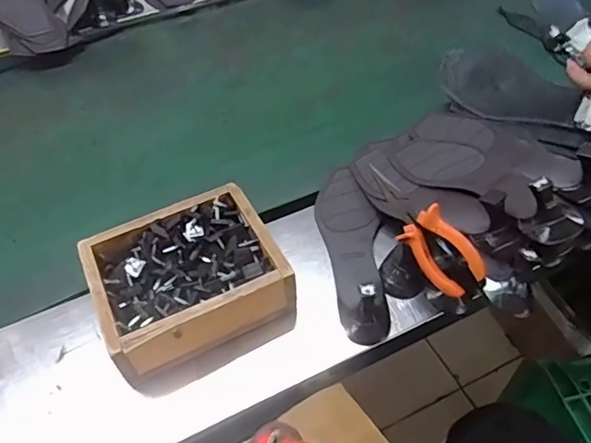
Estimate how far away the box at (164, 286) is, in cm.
53.0
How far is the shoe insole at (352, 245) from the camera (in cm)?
57.3
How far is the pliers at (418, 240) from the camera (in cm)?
50.9
